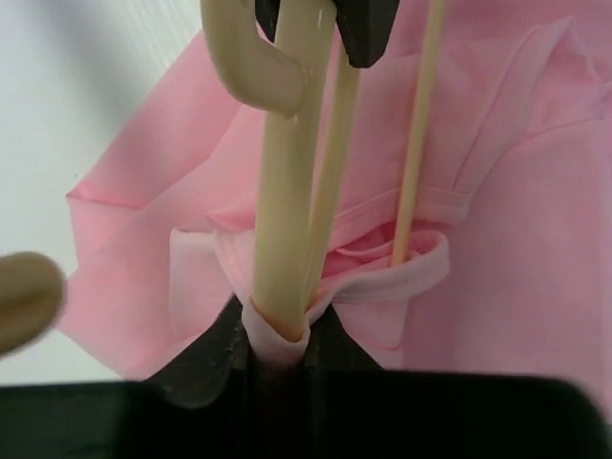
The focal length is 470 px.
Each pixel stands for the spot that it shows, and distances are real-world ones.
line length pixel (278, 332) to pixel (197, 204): 5.7in
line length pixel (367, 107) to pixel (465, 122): 1.7in
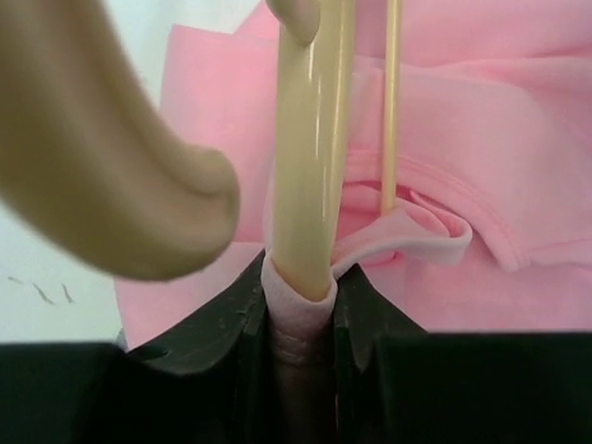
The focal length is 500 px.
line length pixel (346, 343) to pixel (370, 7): 8.1in
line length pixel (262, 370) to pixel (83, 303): 10.7in
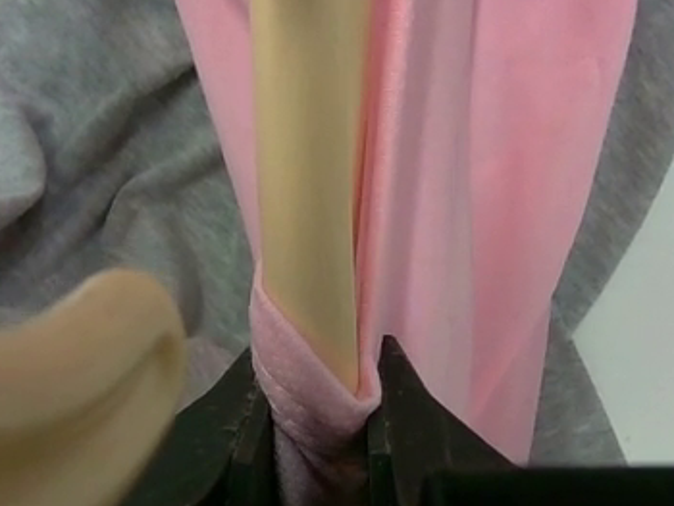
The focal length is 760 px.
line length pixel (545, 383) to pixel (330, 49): 7.8in
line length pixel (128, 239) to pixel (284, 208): 7.6in
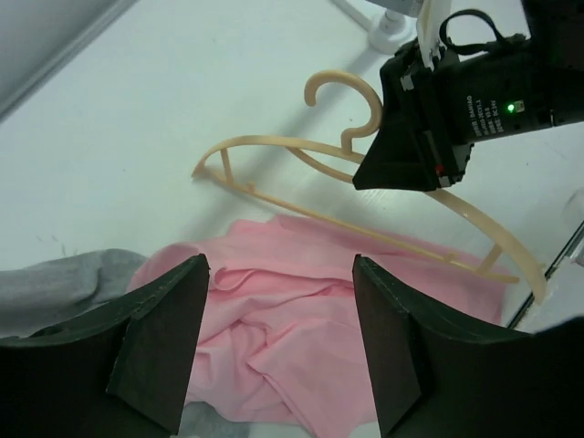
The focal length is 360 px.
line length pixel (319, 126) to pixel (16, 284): 15.2in
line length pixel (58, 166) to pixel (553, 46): 22.1in
